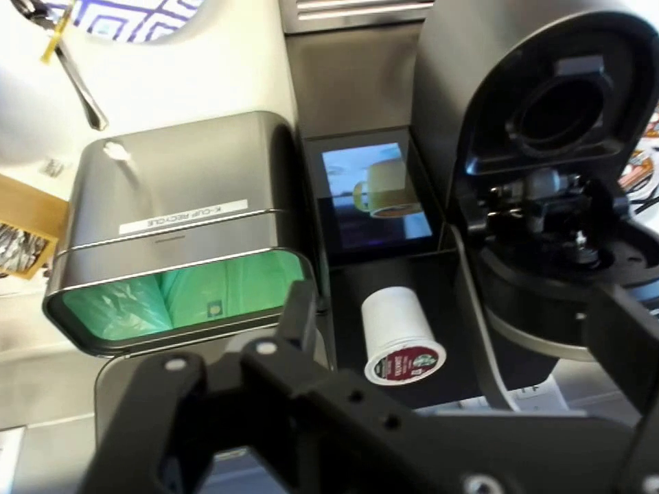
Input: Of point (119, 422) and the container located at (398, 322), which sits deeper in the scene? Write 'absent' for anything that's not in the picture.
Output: The container located at (398, 322).
